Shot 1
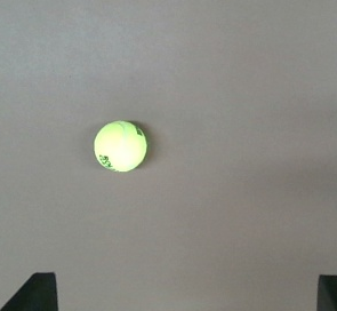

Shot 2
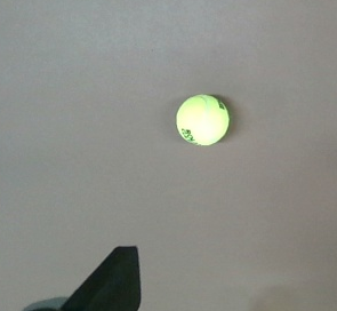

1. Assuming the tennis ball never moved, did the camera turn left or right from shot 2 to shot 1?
right
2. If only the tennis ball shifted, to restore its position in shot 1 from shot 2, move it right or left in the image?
left
